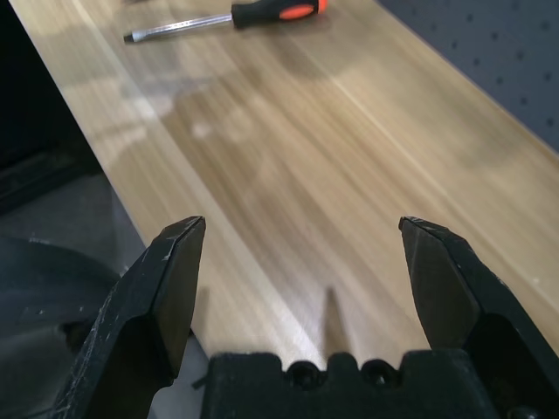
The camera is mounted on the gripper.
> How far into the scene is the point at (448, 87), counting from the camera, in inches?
About 11.0 in
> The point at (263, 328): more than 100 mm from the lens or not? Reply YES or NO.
YES
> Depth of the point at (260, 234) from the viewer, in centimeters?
About 22.0 cm
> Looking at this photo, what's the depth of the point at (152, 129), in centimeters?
About 25.5 cm
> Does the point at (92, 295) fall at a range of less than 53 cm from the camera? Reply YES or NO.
YES
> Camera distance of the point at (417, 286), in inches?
About 4.3 in
